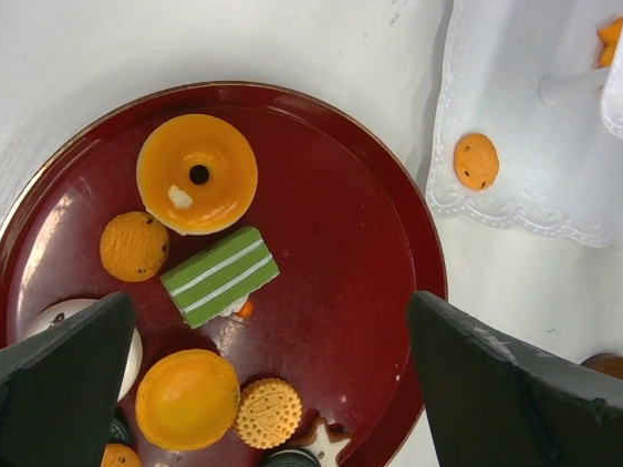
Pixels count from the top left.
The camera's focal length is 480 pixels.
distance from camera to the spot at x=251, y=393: 31.4 centimetres
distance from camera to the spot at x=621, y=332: 47.0 centimetres
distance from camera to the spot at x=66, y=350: 9.6 centimetres
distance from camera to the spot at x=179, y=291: 27.4 centimetres
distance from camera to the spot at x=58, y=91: 27.0 centimetres
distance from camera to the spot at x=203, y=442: 28.5 centimetres
